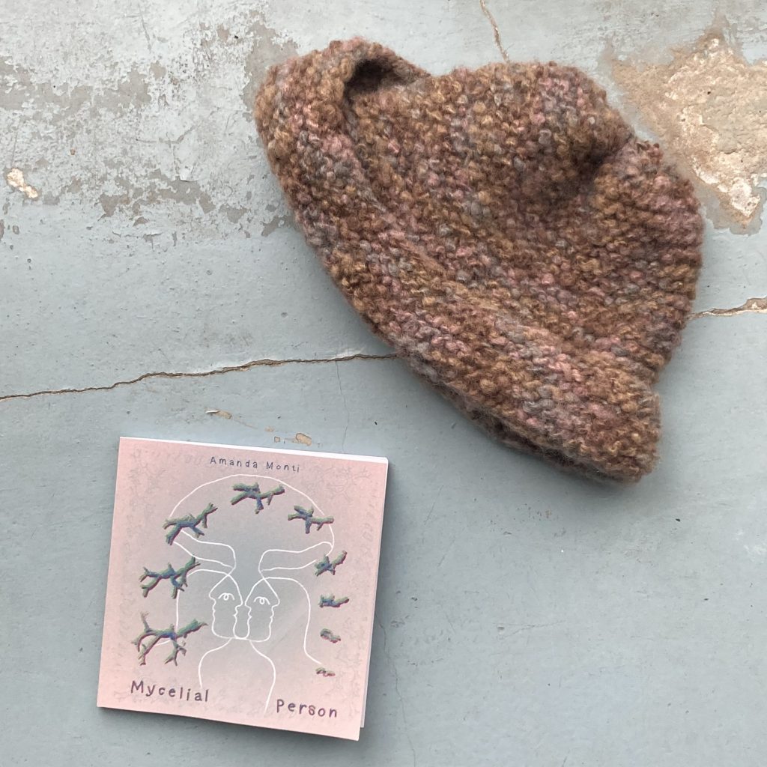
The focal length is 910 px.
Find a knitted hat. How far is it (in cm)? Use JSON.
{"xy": [494, 237], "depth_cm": 46.7}
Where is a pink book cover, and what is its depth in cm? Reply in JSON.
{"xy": [243, 584], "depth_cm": 48.2}
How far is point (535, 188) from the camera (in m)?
0.464
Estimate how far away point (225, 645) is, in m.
0.483
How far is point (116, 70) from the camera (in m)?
0.484
